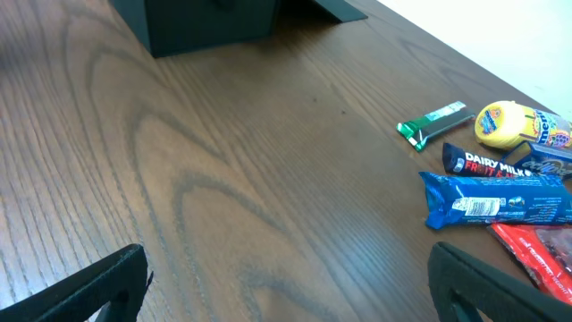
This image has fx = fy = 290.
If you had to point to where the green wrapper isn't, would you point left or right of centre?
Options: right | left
left
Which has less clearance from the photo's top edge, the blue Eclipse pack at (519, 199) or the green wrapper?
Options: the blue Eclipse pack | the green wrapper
the green wrapper
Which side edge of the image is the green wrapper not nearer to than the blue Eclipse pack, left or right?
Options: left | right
right
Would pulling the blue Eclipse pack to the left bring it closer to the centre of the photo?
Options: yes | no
yes
